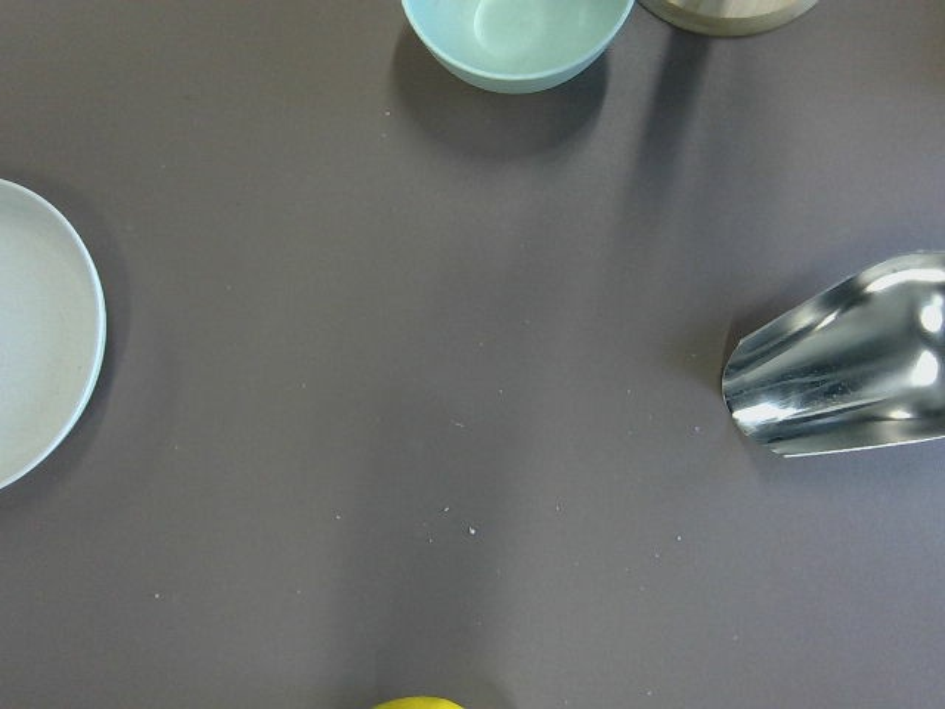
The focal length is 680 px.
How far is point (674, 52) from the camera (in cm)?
42.5
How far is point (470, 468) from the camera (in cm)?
40.6
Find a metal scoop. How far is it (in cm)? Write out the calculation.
Position in the image: (842, 372)
Edge pixels: (829, 290), (848, 450)
Apparent size = sqrt((848 - 829)**2 + (450 - 290)**2) = 161 px
Physical size ~ 8.9 cm
Distance = focal length * physical size / apparent size = 680 * 8.9 / 161 = 37.6 cm
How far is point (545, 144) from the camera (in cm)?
42.4
